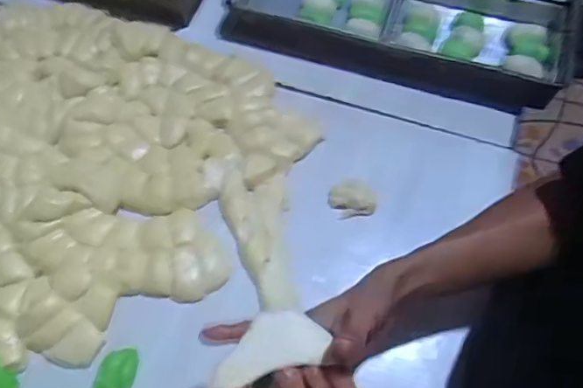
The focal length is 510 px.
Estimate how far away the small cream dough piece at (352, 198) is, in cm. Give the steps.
Edge pixels: (327, 198), (377, 198)
Physical size: about 5.9 cm
Apparent size = 377 - 327 = 50 px
Depth = focal length * physical size / apparent size = 510 * 5.9 / 50 = 60.2 cm
